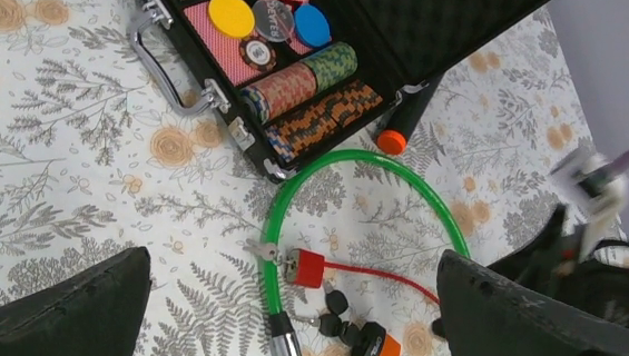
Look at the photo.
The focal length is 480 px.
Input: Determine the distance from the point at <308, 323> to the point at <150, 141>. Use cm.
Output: 23
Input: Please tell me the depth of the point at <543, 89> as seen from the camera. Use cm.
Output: 80
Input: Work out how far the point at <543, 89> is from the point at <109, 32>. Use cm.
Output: 67
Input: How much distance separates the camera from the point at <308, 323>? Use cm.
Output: 45
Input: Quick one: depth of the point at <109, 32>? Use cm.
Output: 45
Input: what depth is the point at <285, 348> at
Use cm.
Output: 41
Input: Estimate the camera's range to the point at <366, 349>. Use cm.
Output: 45
